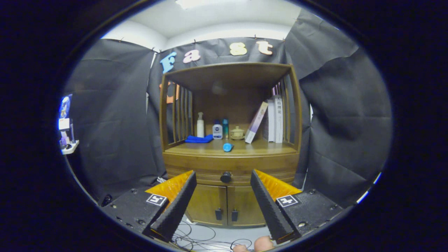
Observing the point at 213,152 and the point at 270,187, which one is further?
the point at 213,152

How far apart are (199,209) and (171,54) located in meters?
1.899

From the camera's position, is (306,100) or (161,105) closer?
(161,105)

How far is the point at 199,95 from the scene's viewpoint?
0.742 m

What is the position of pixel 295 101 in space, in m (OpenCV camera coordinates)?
(0.263, -0.116, 0.364)

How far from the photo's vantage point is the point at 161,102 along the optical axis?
40.4 cm

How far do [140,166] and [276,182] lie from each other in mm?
1406

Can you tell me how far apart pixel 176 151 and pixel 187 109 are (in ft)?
1.128

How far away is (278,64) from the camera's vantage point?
1.164 feet

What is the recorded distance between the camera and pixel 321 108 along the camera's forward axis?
0.702 metres

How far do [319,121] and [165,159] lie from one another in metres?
1.184

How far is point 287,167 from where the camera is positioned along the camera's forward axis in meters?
0.351

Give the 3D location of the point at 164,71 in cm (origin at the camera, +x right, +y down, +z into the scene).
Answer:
(-81.5, -82.4, 110.4)

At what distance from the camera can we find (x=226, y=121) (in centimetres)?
70.8

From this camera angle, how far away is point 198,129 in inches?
27.93

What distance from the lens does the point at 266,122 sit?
0.581 m
